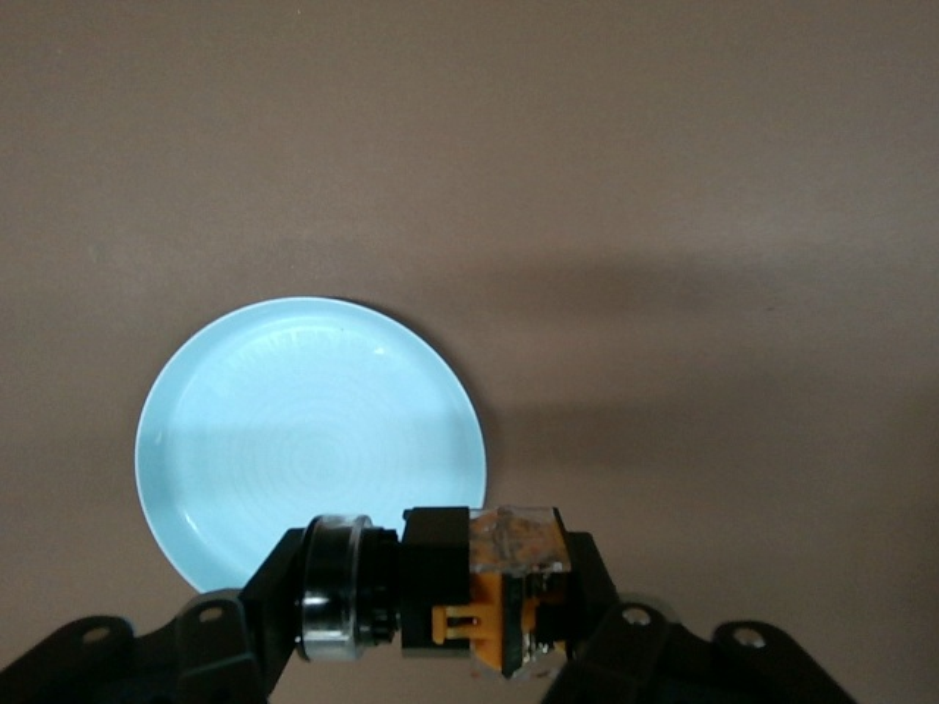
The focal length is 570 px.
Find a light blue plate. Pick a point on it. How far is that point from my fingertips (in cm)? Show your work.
Where the fingertips would meet: pixel (438, 573), depth ~ 16.4 cm
Light blue plate: pixel (301, 409), depth ~ 30.5 cm
Forward = object depth - fingertip depth = 30.5 - 16.4 = 14.1 cm
Right of the fingertips ~ -8.2 cm
Down from the fingertips ~ -3.5 cm
Total distance = sqrt(forward**2 + right**2 + down**2) = sqrt(14.1**2 + (-8.2)**2 + (-3.5)**2) = 16.7 cm
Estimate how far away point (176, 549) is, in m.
0.305
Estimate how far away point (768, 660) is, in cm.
9.7
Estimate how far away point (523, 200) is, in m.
0.300
